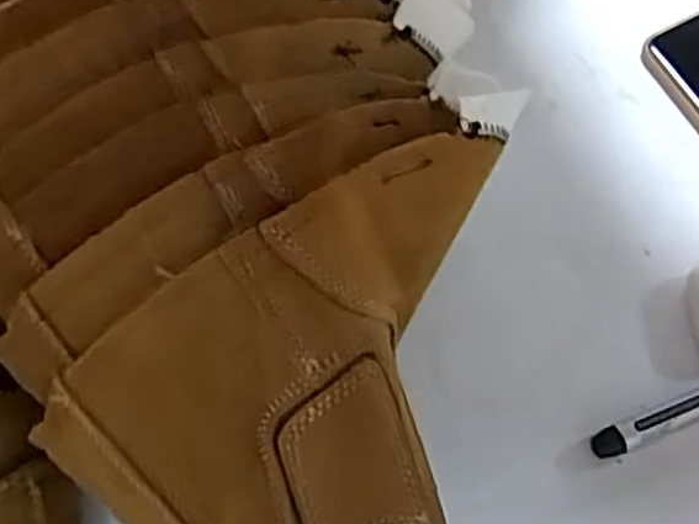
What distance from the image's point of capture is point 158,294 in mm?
258

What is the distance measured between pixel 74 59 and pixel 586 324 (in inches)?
10.71

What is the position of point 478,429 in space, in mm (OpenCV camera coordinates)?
(66, 85, 404)

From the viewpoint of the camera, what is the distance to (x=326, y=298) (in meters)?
0.264

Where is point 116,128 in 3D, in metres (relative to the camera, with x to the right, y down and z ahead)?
(-0.077, -0.044, 0.279)

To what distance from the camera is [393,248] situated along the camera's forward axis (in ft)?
0.964

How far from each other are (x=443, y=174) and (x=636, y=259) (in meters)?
0.174

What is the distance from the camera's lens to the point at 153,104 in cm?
27.8

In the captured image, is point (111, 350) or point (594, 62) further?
point (594, 62)

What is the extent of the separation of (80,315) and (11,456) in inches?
3.54

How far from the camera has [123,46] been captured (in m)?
0.284

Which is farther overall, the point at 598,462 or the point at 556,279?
the point at 556,279

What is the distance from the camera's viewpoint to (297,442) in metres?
0.258

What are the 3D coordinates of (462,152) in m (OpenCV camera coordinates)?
(0.045, -0.042, 0.310)

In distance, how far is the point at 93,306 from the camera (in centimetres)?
27.0

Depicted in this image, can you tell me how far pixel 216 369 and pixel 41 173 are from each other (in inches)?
3.54

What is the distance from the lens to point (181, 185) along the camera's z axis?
0.865 ft

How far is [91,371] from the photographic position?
10.49 inches

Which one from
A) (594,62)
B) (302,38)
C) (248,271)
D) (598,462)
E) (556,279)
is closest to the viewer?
(248,271)

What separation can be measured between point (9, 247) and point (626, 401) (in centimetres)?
28.7

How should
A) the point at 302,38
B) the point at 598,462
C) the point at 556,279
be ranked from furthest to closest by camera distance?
1. the point at 556,279
2. the point at 598,462
3. the point at 302,38

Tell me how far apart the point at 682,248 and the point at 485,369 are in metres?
0.126

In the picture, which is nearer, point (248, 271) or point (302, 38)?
point (248, 271)
